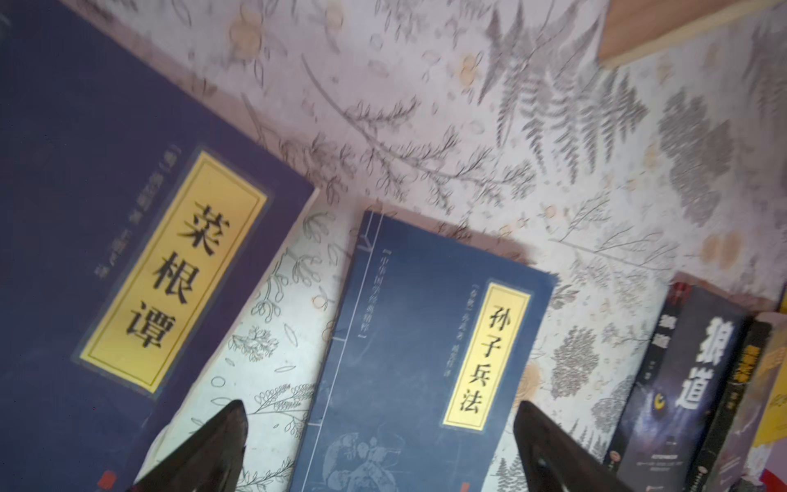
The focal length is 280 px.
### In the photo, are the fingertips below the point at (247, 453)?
No.

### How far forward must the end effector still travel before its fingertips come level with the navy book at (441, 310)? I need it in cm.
Looks like 7.4cm.

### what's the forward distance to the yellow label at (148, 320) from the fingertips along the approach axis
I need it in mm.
27mm more.

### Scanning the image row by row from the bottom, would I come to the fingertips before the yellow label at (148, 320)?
Yes.

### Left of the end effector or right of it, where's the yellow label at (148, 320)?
Should be left.

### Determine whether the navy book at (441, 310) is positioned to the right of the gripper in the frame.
yes

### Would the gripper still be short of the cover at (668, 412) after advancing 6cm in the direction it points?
yes

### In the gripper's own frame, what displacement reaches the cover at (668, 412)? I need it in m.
It's 0.282m right, 0.164m down and 0.115m forward in the gripper's frame.

